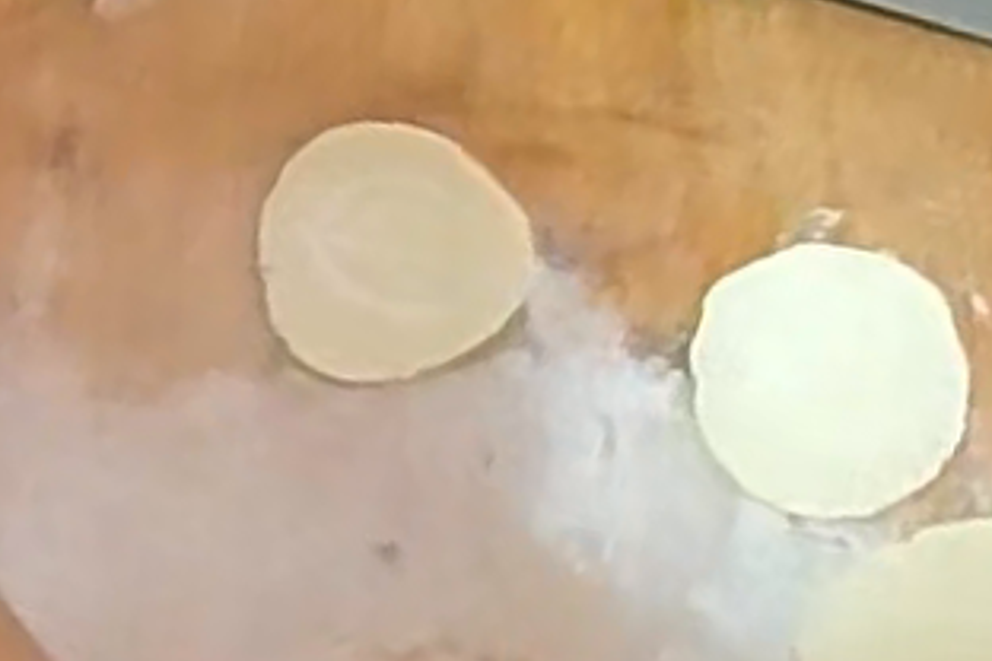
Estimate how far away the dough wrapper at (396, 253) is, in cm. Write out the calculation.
Edge pixels: (255, 259), (537, 259)
Real span ≈ 6.9 cm
Span in the image = 537 - 255 = 282 px
Focal length ≈ 1890 px
Depth = focal length · real span / span in the image = 1890 · 6.9 / 282 = 46.2 cm
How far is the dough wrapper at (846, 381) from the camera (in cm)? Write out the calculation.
Edge pixels: (688, 370), (970, 370)
Real span ≈ 6.7 cm
Span in the image = 970 - 688 = 282 px
Depth = focal length · real span / span in the image = 1890 · 6.7 / 282 = 44.9 cm
